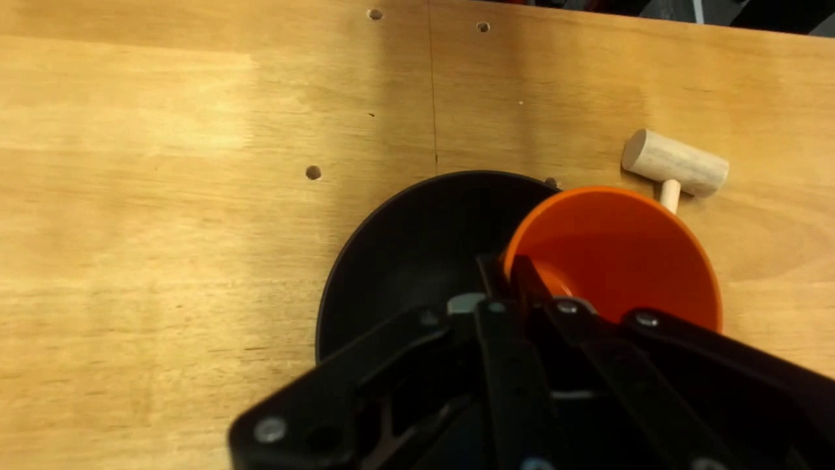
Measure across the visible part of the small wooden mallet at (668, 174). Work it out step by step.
Actual size ≈ 6.5 cm
Edge pixels: (622, 157), (714, 191)
Size in pixels = sqrt((714 - 622)^2 + (191 - 157)^2) = 98 px
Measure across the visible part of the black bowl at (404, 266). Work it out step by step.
Actual size ≈ 13.3 cm
Edge pixels: (323, 291), (558, 190)
Size in pixels = sqrt((558 - 323)^2 + (291 - 190)^2) = 256 px
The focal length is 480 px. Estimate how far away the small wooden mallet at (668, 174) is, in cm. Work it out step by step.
Distance = focal length * actual size / size in pixels = 480 * 6.5 / 98 = 31.8 cm
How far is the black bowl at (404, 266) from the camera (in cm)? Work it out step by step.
Distance = focal length * actual size / size in pixels = 480 * 13.3 / 256 = 24.9 cm
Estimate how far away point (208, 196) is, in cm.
28.7
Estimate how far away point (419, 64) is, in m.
0.343
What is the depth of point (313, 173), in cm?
30.4
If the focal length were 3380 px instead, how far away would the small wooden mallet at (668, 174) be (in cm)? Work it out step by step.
Distance = focal length * actual size / size in pixels = 3380 * 6.5 / 98 = 224.2 cm
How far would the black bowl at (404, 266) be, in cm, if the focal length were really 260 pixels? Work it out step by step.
Distance = focal length * actual size / size in pixels = 260 * 13.3 / 256 = 13.5 cm
